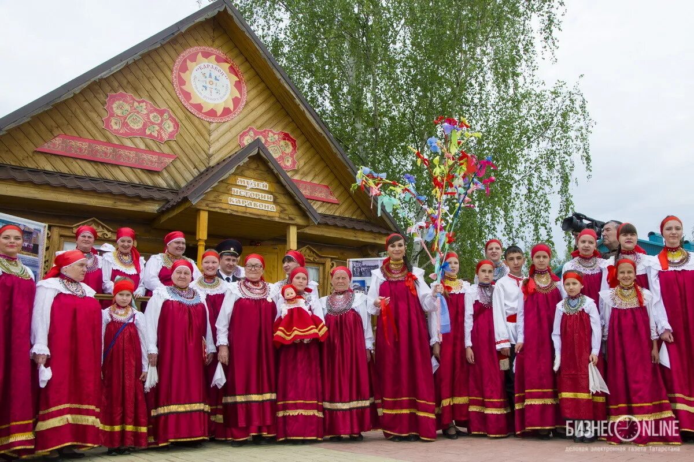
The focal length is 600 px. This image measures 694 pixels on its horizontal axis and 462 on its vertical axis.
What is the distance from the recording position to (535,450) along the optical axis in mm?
5363

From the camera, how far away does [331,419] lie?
20.9 ft

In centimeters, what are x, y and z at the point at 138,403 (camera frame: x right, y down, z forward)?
(-200, 165, 578)

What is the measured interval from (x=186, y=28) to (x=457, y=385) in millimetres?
8423

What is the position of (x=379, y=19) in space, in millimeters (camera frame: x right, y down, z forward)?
(866, -5704, 16281)

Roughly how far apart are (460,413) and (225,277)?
3.23m

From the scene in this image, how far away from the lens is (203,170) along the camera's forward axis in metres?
11.3

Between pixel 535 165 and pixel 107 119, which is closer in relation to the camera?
pixel 107 119

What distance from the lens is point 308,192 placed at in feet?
41.5

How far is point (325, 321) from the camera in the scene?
6.68 m

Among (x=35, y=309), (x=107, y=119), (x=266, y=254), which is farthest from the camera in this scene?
(x=266, y=254)

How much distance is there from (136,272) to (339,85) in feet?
37.4

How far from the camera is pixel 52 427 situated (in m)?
5.12

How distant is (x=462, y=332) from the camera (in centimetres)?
672

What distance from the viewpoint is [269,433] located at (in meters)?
6.18

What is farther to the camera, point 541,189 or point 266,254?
point 541,189

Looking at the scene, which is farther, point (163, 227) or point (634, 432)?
point (163, 227)

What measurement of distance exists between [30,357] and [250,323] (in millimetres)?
2074

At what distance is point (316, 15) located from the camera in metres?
17.3

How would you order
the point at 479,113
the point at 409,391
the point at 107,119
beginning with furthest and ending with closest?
the point at 479,113, the point at 107,119, the point at 409,391

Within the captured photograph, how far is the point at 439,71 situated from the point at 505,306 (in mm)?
11082

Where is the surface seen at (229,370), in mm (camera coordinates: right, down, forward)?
(-1228, 1464, 6324)

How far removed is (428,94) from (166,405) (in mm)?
12412
